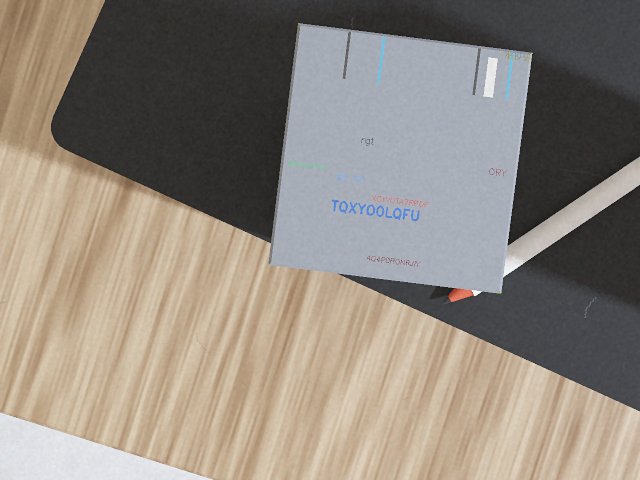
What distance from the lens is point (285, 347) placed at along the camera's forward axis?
0.512 meters

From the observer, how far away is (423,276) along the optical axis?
31.1 centimetres

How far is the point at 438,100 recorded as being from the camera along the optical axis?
0.309 m

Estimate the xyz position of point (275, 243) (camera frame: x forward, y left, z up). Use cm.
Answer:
(31.0, 1.3, -0.1)

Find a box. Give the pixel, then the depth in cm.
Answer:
(399, 158), 31.0 cm

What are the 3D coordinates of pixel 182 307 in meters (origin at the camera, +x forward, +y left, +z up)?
(0.511, 0.067, -0.033)

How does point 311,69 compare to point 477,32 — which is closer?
point 311,69

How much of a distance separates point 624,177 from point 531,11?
92 millimetres

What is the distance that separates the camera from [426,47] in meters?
0.309

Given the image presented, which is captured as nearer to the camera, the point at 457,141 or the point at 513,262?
the point at 457,141

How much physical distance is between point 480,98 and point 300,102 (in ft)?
0.175

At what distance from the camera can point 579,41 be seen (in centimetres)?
50.8

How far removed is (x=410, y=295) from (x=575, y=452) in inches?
4.42

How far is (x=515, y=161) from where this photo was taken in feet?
1.017

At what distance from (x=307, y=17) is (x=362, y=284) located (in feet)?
0.434

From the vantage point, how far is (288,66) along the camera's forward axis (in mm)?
507

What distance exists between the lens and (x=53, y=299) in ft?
1.674

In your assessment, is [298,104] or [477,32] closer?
[298,104]
